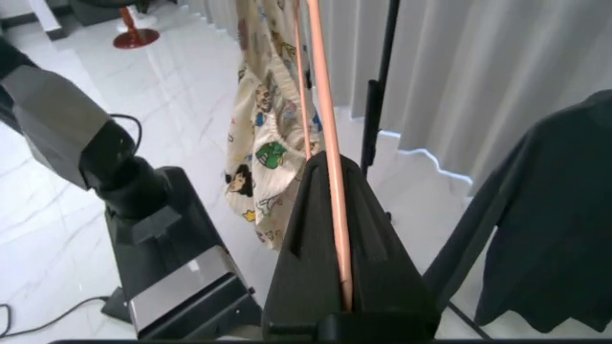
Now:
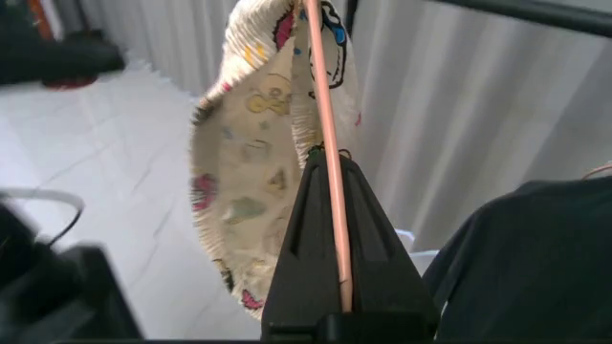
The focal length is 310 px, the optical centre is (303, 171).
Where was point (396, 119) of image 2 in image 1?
[458, 56]
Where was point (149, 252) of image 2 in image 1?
[216, 192]
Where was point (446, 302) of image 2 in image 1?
[494, 227]
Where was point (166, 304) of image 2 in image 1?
[233, 235]
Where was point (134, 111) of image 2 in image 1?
[194, 64]
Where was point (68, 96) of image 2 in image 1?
[136, 53]
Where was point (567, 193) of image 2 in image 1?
out of view
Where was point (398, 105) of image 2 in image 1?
[461, 40]
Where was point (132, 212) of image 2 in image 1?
[199, 157]
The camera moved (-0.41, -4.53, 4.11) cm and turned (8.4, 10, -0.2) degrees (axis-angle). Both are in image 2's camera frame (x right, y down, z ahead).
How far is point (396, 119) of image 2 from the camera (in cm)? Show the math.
Same point in image 1: (458, 56)
Lens distortion: small
Corrected for the turn = (458, 56) rotated by (-8.4, -10, 0.2) degrees = (391, 112)
Shift in y = 112 − 119 = -7 px, too small to triangulate
Depth by eye ≈ 132.0 cm
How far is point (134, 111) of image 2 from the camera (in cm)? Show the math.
Same point in image 1: (194, 64)
Lens distortion: small
Corrected for the turn = (194, 64) rotated by (-8.4, -10, 0.2) degrees = (135, 106)
Shift in y = 106 − 111 = -5 px, too small to triangulate
Depth by eye ≈ 224.4 cm
